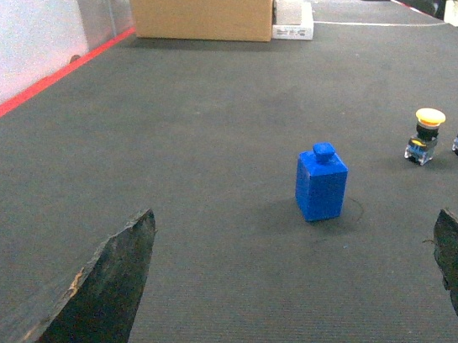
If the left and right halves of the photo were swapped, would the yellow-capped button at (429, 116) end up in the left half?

yes

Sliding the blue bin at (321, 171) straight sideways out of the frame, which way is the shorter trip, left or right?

right

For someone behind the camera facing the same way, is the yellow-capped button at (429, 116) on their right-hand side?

yes

